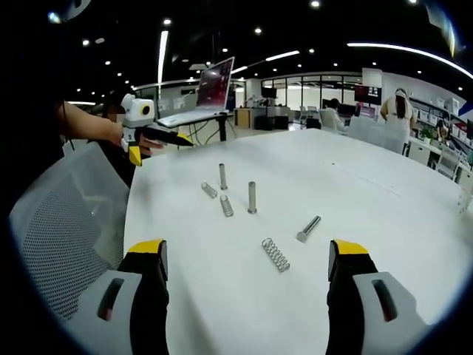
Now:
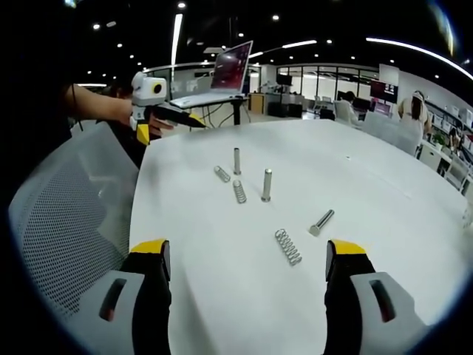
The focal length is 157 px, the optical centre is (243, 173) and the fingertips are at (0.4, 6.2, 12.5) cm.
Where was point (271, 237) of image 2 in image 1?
[258, 247]
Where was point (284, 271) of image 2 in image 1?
[273, 278]
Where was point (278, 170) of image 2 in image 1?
[264, 183]
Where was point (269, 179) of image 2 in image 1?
[253, 191]
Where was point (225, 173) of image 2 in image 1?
[212, 189]
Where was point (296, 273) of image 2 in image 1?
[286, 279]
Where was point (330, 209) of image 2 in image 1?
[316, 215]
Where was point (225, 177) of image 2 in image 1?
[212, 192]
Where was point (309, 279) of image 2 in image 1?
[299, 285]
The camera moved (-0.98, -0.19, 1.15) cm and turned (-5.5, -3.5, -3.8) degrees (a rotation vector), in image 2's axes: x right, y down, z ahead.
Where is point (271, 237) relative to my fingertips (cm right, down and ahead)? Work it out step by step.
Same point in image 1: (258, 247)
Lens distortion: small
With the camera's turn undone = (258, 247) rotated by (5.5, 3.5, 3.8) degrees = (263, 231)
Shift in x = 263 - 271 = -8 px, too small to triangulate
Depth ≈ 19.7 cm
Right of the camera ≈ 3.8 cm
Down from the camera ≈ 8.7 cm
Offset = (right, down, depth) - fingertips = (3.8, 8.7, 19.7) - (0.4, 6.2, 12.5) = (3.4, 2.5, 7.2) cm
Would closing now pinch that exact spot? no
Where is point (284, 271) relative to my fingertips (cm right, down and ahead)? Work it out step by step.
Same point in image 1: (273, 278)
Lens distortion: too large to triangulate
Depth ≈ 15.2 cm
Right of the camera ≈ 4.8 cm
Down from the camera ≈ 11.3 cm
Offset = (right, down, depth) - fingertips = (4.8, 11.3, 15.2) - (0.4, 6.2, 12.5) = (4.4, 5.1, 2.7) cm
Would closing now pinch that exact spot? no
